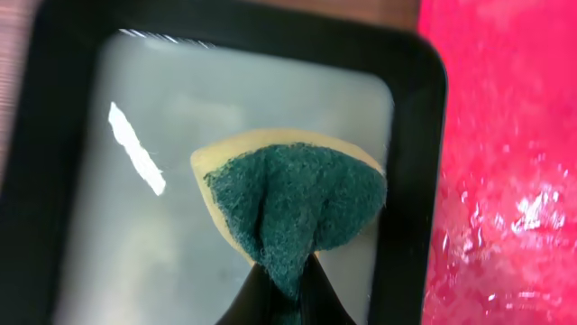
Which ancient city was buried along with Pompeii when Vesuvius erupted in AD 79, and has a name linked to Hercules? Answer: Herculaneum
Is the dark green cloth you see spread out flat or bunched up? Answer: The dark green cloth is bunched up.
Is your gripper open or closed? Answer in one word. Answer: Closed
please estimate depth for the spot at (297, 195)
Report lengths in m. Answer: Roughly 0.080 m
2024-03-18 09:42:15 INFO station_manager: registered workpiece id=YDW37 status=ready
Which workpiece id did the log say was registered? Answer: The registered workpiece id is YDW37.
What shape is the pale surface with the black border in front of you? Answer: It looks rectangular with rounded corners.
